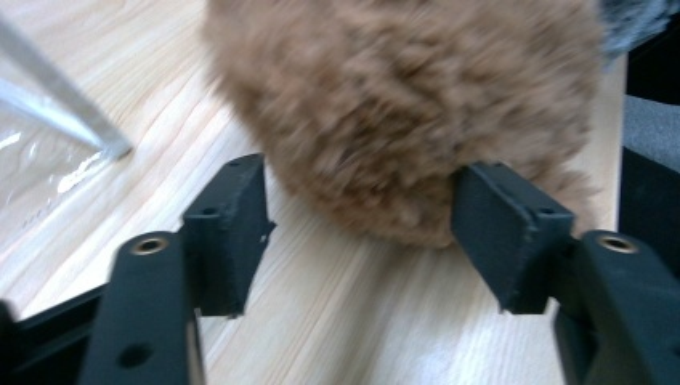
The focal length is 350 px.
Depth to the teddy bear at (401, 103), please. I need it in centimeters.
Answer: 9 cm.
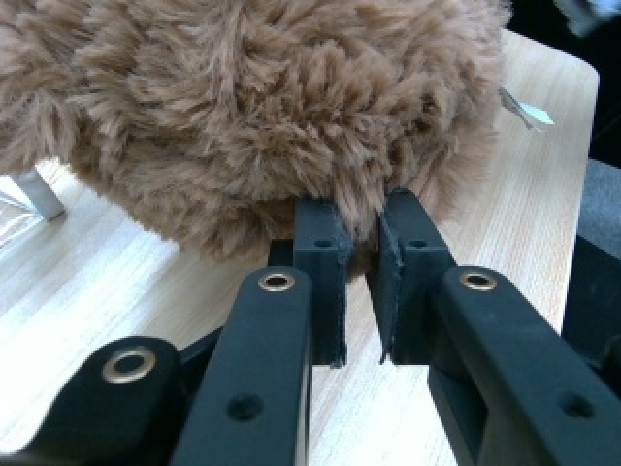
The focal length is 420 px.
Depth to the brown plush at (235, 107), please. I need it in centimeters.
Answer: 9 cm.
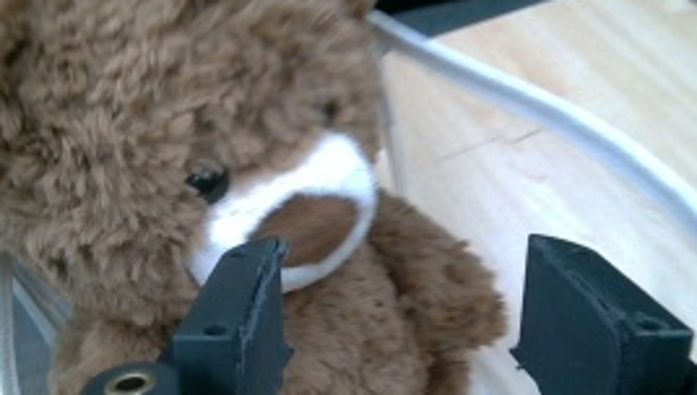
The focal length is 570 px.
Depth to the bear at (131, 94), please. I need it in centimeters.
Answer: 15 cm.
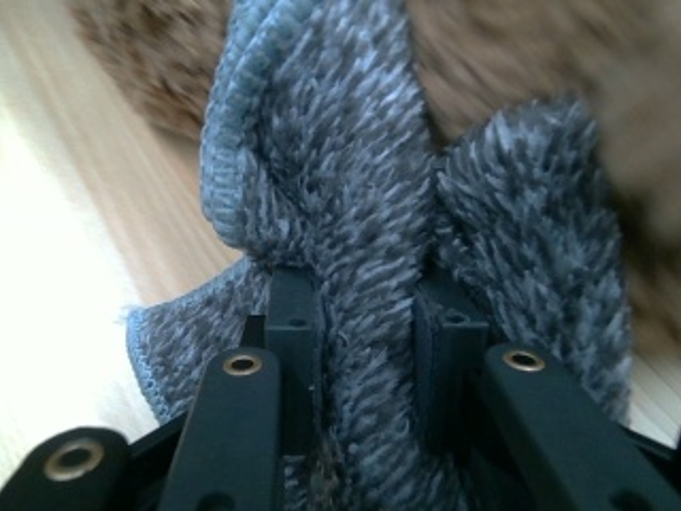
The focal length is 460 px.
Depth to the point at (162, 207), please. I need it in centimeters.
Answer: 18 cm.
